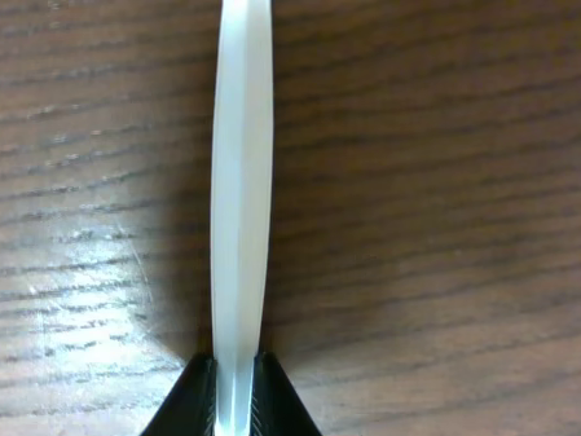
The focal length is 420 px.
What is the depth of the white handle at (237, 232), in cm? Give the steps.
Real span: about 1.1 cm
Endpoints: (212, 232), (267, 233)
Apparent span = sqrt((267 - 212)^2 + (233 - 232)^2) = 55 px
Distance from the camera = focal length * real span / apparent span = 420 * 1.1 / 55 = 8.4 cm
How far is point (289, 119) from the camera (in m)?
0.079
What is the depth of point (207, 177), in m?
0.083
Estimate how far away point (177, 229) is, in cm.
8.7
